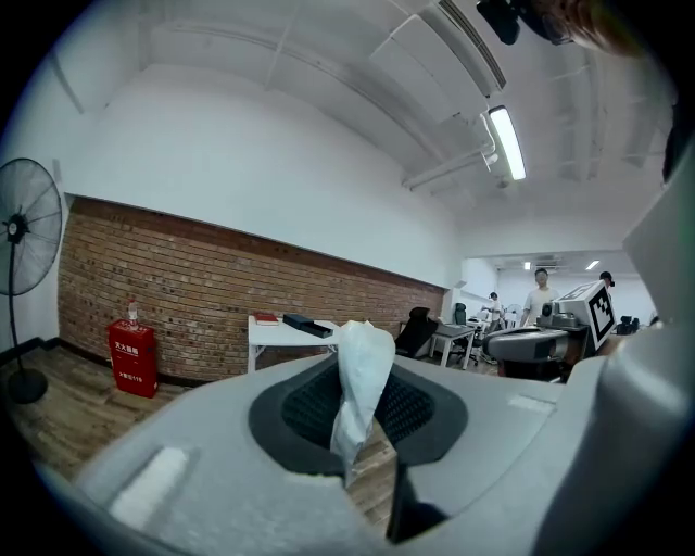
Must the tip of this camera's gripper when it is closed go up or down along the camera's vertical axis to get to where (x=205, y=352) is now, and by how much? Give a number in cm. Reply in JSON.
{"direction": "down", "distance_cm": 60.3}

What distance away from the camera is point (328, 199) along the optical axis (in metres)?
1.54

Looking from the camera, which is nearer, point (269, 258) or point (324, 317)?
point (269, 258)

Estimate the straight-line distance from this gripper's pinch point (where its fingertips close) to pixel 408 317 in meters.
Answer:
2.64

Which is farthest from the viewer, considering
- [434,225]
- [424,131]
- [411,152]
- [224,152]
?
[434,225]

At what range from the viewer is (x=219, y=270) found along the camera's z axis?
1.15 metres

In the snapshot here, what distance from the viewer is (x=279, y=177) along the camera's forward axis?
1264 millimetres

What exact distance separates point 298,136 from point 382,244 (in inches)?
59.99

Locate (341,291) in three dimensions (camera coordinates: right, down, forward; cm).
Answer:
(-8.9, 17.4, 179.9)

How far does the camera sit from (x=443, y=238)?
2869 mm

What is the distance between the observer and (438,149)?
5.963ft

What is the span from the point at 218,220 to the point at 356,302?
158.4 cm

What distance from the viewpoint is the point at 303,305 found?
155.9 centimetres

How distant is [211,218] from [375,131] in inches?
82.53

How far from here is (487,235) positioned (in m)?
2.59

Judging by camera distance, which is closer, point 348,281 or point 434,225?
point 348,281

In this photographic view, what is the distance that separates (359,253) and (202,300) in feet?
5.09

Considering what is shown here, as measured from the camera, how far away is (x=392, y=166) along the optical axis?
207.9cm

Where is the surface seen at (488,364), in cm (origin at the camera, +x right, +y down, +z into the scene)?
(274.8, 176.1, 244.2)

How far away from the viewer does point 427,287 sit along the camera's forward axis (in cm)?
277.8

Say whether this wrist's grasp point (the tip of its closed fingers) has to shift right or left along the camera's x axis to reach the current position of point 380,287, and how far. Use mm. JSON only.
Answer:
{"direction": "right", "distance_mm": 401}

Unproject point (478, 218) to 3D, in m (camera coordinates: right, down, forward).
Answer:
(2.648, -1.177, 2.767)

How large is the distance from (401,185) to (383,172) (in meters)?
0.36

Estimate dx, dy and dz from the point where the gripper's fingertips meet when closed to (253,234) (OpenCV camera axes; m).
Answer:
(-0.778, -0.390, 1.076)

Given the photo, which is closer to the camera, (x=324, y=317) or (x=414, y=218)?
(x=324, y=317)

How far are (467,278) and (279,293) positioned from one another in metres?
3.58

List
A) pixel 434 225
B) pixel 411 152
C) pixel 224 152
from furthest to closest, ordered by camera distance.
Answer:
pixel 434 225 > pixel 411 152 > pixel 224 152
